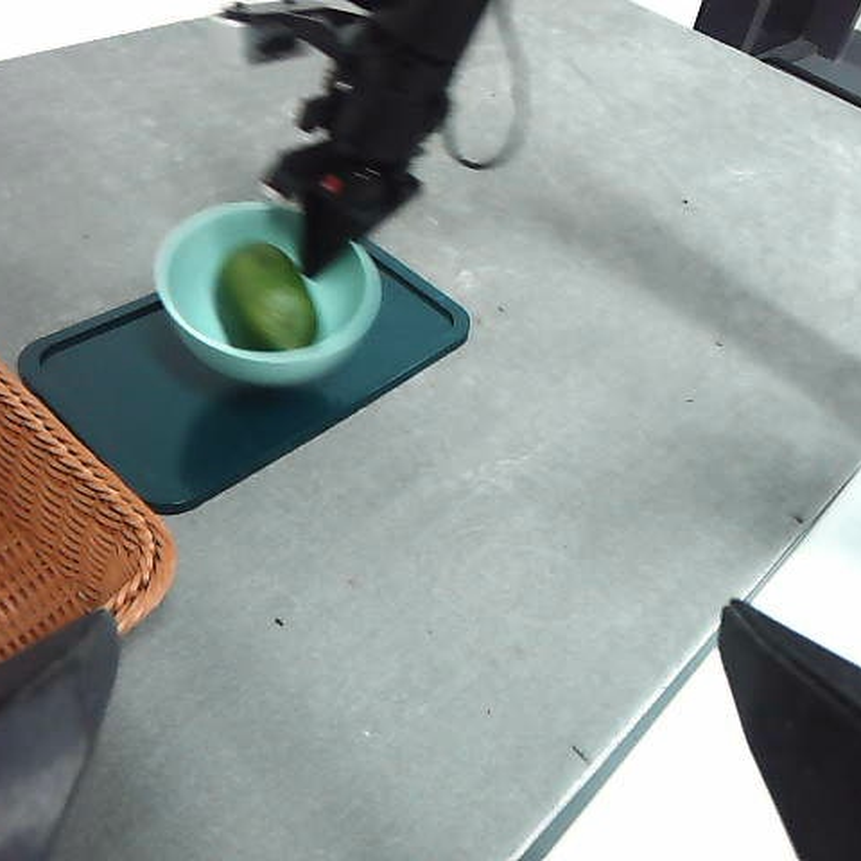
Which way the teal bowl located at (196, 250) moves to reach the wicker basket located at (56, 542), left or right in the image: left.
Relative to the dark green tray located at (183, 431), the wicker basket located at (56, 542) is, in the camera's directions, 39 mm to the left, 55 mm down and 82 mm back.
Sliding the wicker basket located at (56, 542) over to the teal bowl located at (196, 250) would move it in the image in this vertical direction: up.
